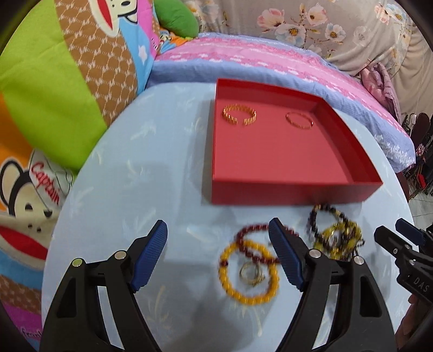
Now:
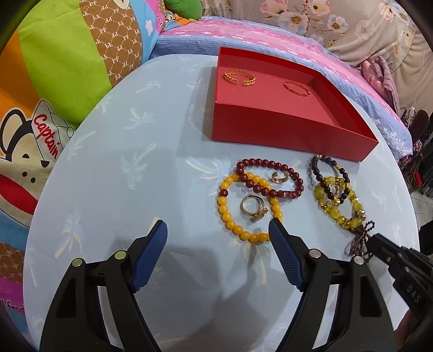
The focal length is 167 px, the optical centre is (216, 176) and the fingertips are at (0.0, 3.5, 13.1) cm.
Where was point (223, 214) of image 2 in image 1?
[224, 284]
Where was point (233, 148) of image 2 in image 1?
[233, 212]
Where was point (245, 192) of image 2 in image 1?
[244, 260]
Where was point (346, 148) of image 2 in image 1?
[348, 195]
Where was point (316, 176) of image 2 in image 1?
[314, 233]
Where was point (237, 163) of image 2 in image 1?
[237, 233]
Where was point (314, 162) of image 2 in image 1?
[313, 217]
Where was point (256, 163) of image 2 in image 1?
[256, 229]
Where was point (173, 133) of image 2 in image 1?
[172, 195]
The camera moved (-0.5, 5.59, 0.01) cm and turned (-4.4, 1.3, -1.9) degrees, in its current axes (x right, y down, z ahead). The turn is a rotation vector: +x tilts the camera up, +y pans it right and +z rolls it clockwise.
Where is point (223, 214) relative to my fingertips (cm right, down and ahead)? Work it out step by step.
Same point in image 1: (224, 284)
Lens distortion: too large to triangulate
Depth by eye: about 13.5 cm
Right of the camera = (x - centre x) * depth / focal length = (223 - 216) * 13.5 / 167 = 0.6 cm
Down from the camera = (y - centre y) * depth / focal length = (214 - 176) * 13.5 / 167 = 3.1 cm
Offset = (right, down, depth) - fingertips = (0.6, 3.1, 13.5) - (0.0, 3.5, 13.1) = (0.6, -0.4, 0.4) cm
If I closed now, would that point be between the fingertips? maybe
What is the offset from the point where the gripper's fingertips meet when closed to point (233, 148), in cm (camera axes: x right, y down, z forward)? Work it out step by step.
Same point in image 1: (233, 212)
Lens distortion: small
Without the rotation = (233, 212) rotated by (4.4, -1.3, 1.9) degrees = (228, 199)
Parallax in y = 199 - 148 = 51 px
Pixels from centre = 199 - 176 = 23 px
Depth = (focal length * move down - pixels from centre * move ahead) / parallax = (167 * 5.59 - 23 * 0.01) / 51 = (933.53 - 0.23) / 51 = 933.3 / 51 = 18.3 cm
Right of the camera = (x - centre x) * depth / focal length = (233 - 216) * 18.3 / 167 = 1.9 cm
Down from the camera = (y - centre y) * depth / focal length = (148 - 176) * 18.3 / 167 = -3.1 cm
Offset = (right, down, depth) - fingertips = (1.9, -3.1, 18.3) - (0.0, 3.5, 13.1) = (1.9, -6.6, 5.2) cm
If I closed now, would that point be between the fingertips? no
